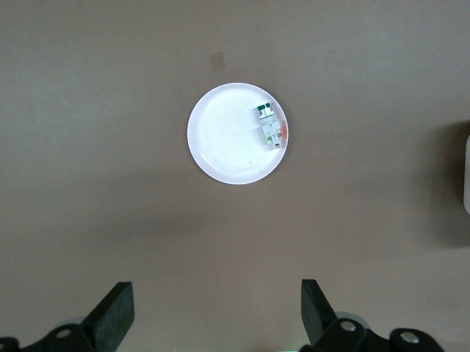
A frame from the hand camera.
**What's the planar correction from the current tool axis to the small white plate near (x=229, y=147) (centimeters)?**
Left 0.5 cm, up 9.0 cm

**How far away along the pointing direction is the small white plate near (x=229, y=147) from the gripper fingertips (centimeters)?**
38.6 cm

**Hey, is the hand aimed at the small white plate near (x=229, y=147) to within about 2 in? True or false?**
False

